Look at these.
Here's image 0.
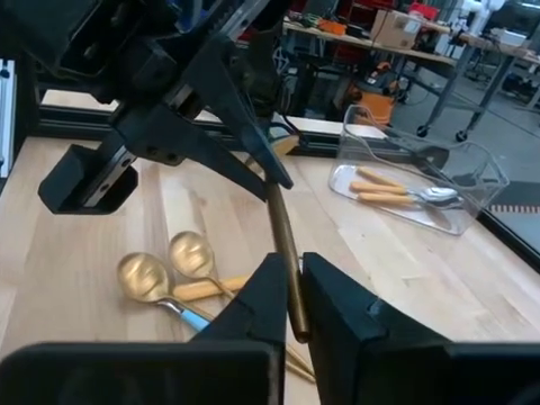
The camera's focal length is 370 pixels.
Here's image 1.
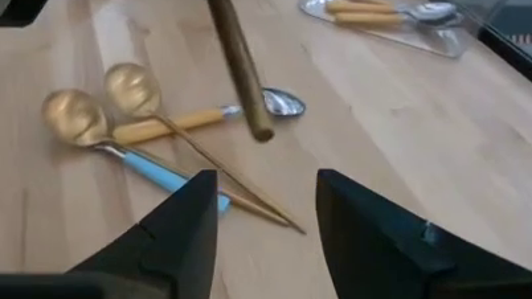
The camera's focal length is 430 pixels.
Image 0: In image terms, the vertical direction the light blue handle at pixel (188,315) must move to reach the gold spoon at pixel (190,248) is up.
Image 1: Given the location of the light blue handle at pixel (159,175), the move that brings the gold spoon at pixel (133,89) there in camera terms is 28 mm to the right, 66 mm down and 37 mm back.
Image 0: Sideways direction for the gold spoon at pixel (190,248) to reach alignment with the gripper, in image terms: right.
